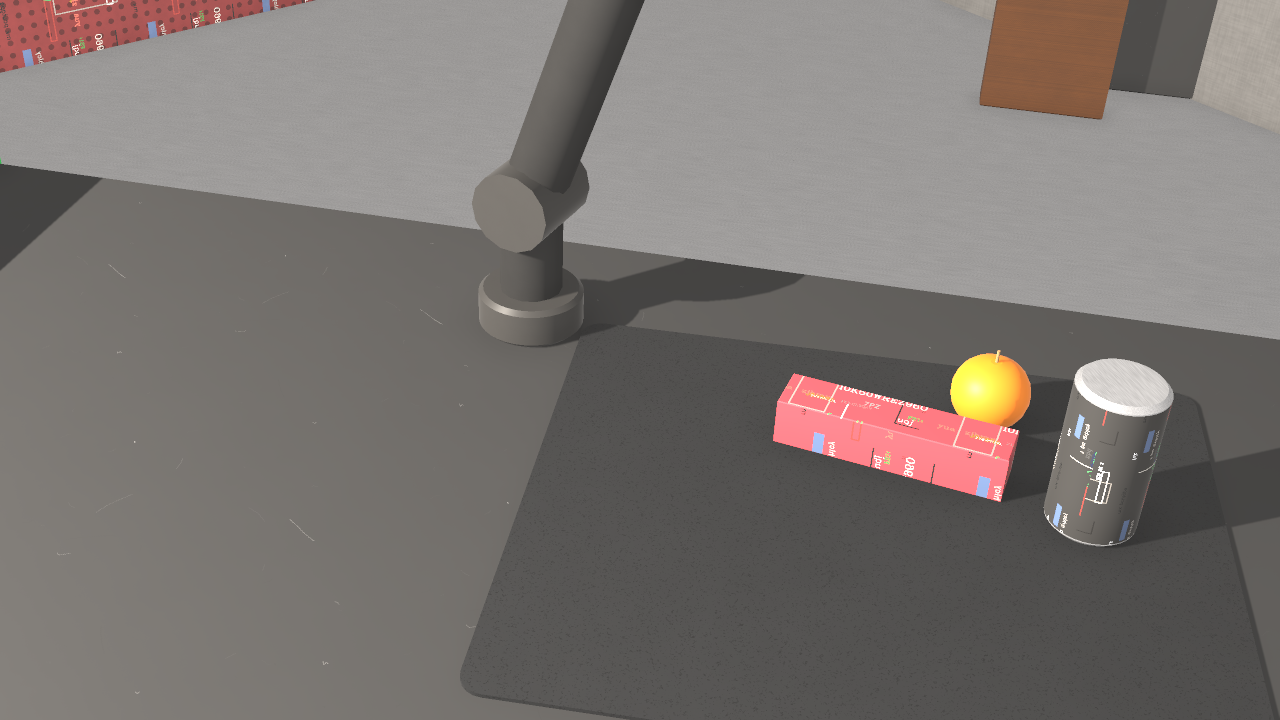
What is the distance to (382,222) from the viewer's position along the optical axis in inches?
56.84

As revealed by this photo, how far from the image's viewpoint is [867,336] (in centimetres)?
131.2

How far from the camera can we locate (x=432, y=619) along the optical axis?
100.3 centimetres

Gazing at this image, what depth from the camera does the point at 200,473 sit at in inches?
44.10

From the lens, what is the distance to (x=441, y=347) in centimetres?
127.1

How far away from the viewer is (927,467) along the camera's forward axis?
44.62 inches

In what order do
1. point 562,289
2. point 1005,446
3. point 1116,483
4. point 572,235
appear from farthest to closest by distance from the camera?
point 572,235, point 562,289, point 1005,446, point 1116,483

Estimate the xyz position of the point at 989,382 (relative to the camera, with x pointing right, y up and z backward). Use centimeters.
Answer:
(26.6, -1.7, -116.6)

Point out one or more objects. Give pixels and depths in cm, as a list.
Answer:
- can [1107, 451]: 103.9 cm

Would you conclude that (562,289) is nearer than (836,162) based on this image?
Yes

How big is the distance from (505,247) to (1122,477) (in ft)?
1.66

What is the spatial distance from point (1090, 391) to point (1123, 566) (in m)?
0.13

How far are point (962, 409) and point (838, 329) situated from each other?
0.17 m

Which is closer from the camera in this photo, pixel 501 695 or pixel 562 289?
pixel 501 695

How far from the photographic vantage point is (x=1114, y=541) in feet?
3.55

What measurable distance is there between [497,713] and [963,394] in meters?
0.45

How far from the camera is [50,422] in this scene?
116.4cm

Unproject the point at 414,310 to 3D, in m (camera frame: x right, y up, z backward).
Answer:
(-0.194, 0.043, -1.317)
